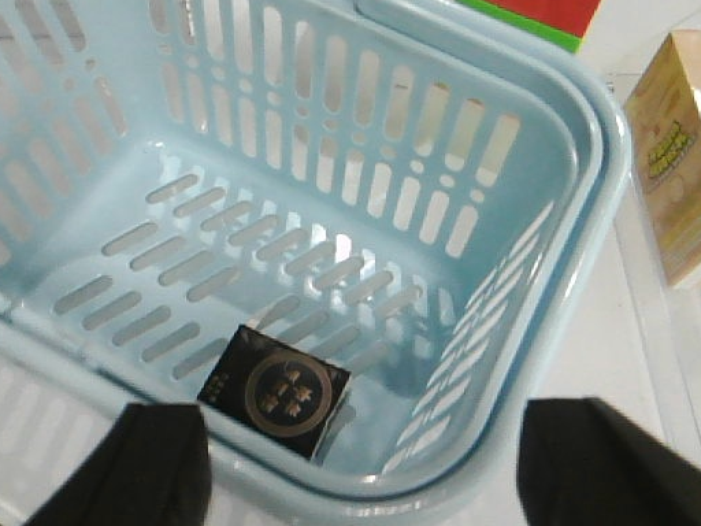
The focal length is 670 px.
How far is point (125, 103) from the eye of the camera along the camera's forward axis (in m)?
0.438

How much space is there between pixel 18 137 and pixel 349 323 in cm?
21.9

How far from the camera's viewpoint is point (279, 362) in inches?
15.17

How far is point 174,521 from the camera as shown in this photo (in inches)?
3.65

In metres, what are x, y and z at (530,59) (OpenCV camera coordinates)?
(0.079, -0.090, 0.300)

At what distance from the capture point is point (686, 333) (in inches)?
17.78

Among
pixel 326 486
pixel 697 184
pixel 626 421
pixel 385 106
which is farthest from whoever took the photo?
pixel 697 184

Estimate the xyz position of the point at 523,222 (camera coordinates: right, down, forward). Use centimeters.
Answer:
(8.8, -2.1, 34.5)

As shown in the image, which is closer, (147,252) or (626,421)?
(626,421)

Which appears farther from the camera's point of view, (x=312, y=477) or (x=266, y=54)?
(x=266, y=54)

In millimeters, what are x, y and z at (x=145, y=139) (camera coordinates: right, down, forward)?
(-143, -86, 472)

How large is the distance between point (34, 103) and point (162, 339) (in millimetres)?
152

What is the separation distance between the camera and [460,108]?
13.06 inches

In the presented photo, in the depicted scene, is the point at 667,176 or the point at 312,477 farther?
the point at 667,176

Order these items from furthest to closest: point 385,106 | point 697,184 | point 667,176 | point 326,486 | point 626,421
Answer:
1. point 667,176
2. point 697,184
3. point 385,106
4. point 326,486
5. point 626,421

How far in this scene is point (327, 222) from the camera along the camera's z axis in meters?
0.458

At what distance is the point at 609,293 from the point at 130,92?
1.128 ft

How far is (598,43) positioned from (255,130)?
0.312 metres

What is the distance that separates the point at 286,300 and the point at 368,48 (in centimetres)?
17.0

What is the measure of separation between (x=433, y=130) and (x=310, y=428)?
17.6 cm

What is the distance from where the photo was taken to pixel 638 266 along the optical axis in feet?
1.547

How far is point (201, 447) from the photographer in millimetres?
109

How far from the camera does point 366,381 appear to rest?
0.411 metres
